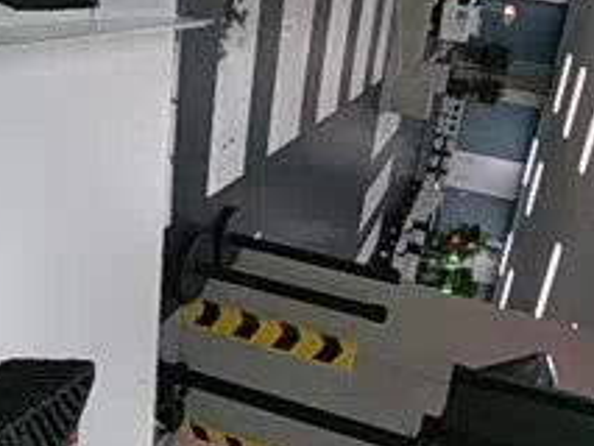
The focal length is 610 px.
Operator: is the spot at pixel (294, 310) behind the spot at pixel (581, 280) depth-wise
Yes or no?
Robot: No
Operator: I'm wondering how far the spot at pixel (271, 182) is from the spot at pixel (444, 132). Roughly is fine.
Robot: 1225 centimetres
Operator: Need to know if the spot at pixel (107, 218) is further from the camera than the spot at pixel (196, 202). Yes or no?
Robot: No
Operator: depth of the spot at pixel (271, 182)
Roughly is fine.
Robot: 361 centimetres
